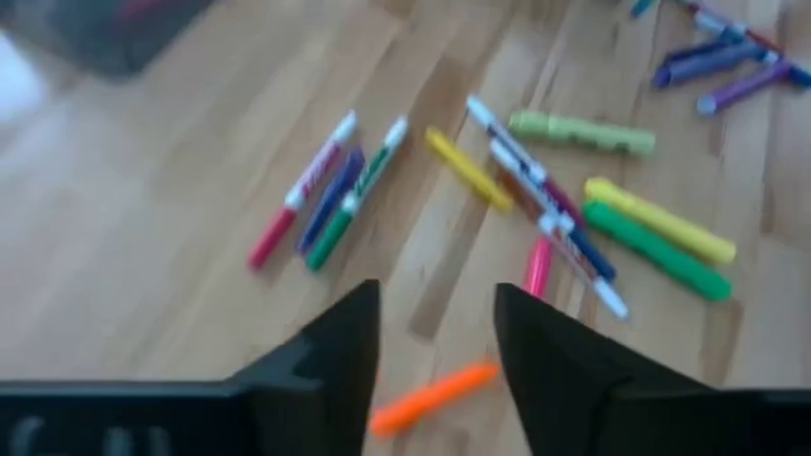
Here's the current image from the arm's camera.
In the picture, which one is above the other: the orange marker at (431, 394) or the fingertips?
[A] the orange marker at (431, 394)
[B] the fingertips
B
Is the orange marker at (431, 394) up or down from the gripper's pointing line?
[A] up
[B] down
B
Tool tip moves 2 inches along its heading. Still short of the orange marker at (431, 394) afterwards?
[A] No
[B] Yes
B
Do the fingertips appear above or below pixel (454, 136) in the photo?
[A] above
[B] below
B
